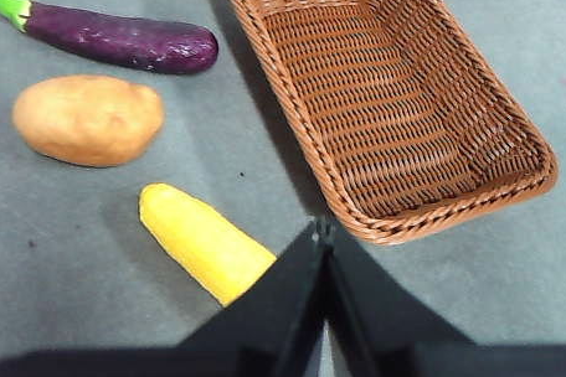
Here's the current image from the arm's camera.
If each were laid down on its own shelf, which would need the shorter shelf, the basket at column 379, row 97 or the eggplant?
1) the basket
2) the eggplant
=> 2) the eggplant
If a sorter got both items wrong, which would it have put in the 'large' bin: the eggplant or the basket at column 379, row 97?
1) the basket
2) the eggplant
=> 2) the eggplant
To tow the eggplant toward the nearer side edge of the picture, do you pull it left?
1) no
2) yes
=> 2) yes
